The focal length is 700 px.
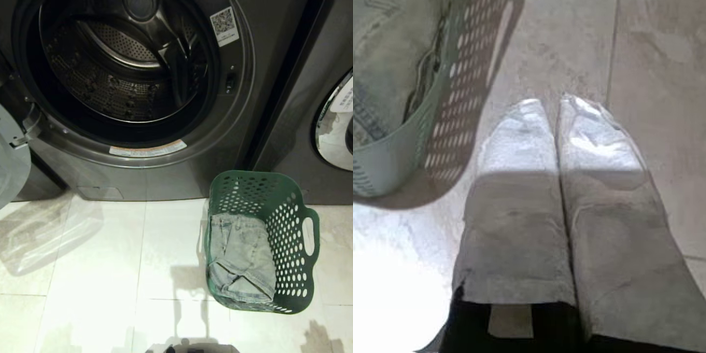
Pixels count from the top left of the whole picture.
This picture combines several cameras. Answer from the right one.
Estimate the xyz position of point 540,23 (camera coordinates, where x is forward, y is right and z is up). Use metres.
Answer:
(0.768, 0.010, 0.172)

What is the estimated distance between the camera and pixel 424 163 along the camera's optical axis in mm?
721

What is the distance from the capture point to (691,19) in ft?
2.599

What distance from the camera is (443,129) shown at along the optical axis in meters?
0.732

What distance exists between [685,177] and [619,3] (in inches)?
8.21

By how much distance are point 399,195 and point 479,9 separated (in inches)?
8.97

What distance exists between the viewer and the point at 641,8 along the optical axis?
2.583 ft

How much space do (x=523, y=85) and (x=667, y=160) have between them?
6.87 inches

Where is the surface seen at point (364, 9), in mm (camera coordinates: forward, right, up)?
(687, -168, 170)

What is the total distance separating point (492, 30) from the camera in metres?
0.760

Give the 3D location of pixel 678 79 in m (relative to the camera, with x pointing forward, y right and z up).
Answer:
(0.773, 0.162, 0.108)

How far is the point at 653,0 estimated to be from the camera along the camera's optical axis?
31.16 inches

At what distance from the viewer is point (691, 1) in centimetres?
79.7

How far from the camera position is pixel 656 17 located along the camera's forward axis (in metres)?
0.787

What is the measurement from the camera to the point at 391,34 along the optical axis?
0.636m
